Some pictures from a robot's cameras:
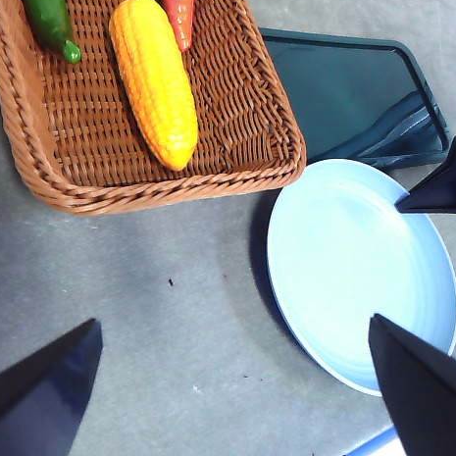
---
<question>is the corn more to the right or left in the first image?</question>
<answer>Left.</answer>
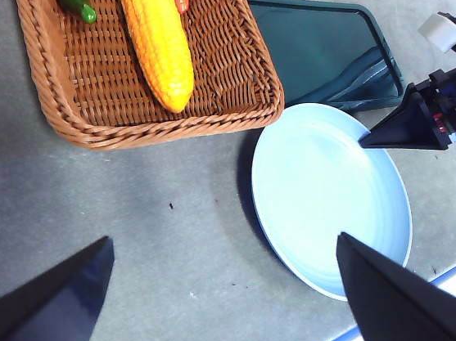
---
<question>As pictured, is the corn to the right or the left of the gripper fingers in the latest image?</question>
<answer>Left.</answer>
